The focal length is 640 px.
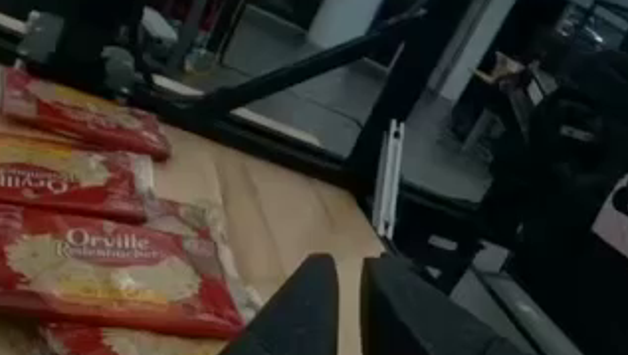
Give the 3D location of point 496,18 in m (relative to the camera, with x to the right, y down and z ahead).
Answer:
(1.329, -1.158, 4.713)

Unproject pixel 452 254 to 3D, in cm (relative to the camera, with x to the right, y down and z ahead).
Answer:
(18.9, 10.6, 88.2)

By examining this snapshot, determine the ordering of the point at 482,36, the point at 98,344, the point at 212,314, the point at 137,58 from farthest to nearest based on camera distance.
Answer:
the point at 482,36 > the point at 137,58 > the point at 212,314 > the point at 98,344

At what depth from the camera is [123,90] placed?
70.5cm

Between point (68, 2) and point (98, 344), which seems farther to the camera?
point (68, 2)

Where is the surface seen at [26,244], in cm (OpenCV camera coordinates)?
(-17.3, 4.1, 38.0)

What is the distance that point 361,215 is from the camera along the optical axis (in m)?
0.783

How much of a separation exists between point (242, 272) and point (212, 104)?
29.0 cm

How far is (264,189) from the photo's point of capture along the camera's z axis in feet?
2.318

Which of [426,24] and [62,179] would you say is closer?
[62,179]

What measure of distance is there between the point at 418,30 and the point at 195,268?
0.449 meters

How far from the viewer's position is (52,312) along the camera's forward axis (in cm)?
34.1

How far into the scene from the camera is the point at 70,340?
1.111 ft

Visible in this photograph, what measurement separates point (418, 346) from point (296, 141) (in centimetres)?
77.5

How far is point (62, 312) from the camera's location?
34.2 cm

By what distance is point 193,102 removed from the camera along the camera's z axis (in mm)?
757

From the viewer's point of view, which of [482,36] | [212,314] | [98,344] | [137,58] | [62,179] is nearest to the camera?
[98,344]

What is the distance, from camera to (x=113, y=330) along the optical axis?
1.183ft

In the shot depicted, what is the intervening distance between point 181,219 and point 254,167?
0.242 meters

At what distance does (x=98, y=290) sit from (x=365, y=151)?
1.635ft

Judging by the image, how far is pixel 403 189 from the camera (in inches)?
34.12

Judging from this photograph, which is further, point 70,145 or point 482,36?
point 482,36

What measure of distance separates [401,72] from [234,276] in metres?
0.388
